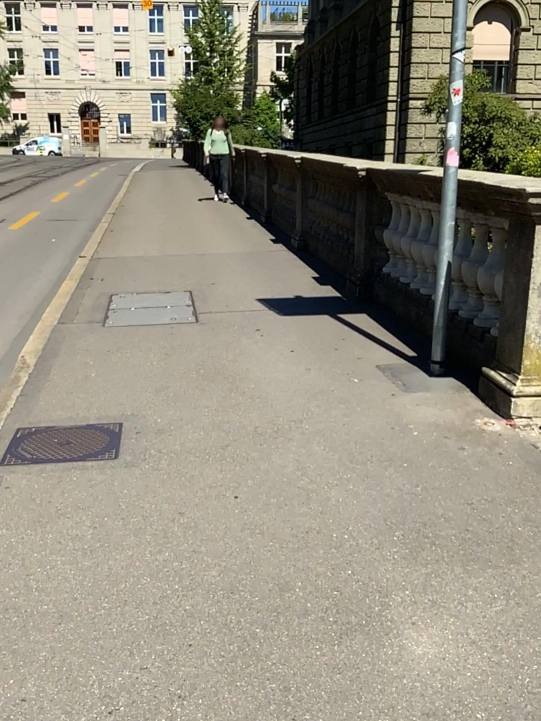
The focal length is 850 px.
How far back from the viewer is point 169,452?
3709mm

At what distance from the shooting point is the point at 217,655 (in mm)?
2244

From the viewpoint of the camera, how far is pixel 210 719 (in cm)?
199

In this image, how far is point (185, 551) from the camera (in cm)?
281

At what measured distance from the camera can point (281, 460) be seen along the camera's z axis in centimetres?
362

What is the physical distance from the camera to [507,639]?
231 centimetres

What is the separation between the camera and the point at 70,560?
2.76 metres

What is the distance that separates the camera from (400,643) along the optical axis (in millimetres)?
2291

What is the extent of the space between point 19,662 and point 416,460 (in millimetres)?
1954

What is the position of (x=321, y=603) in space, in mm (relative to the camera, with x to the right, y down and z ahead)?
(151, 724, 2490)

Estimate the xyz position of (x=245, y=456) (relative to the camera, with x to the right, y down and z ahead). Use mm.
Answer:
(-109, 420, 3673)

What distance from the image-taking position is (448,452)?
371 centimetres

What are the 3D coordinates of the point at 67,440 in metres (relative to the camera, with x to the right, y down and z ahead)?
(-0.92, 0.36, 3.80)
